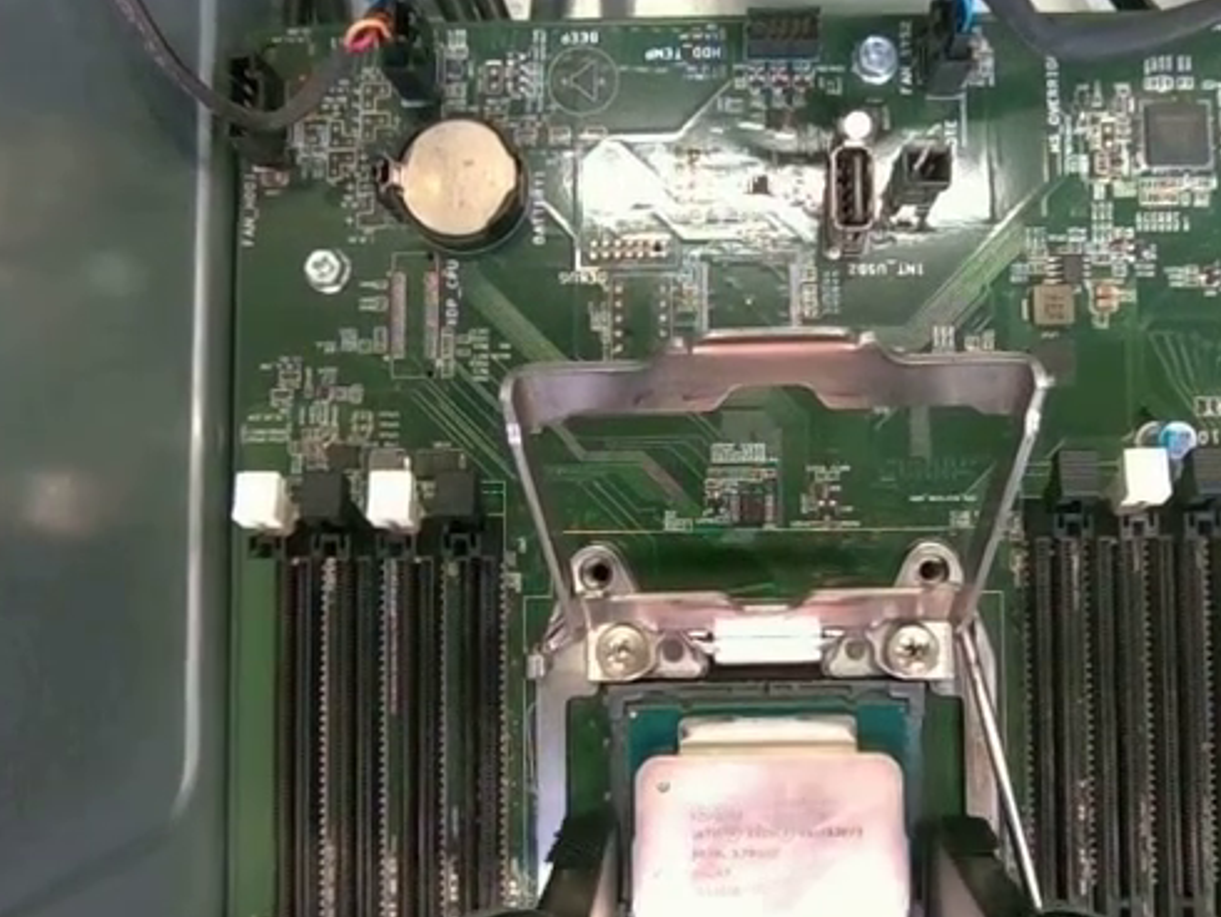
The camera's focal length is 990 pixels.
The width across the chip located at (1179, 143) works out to 0.011 meters.
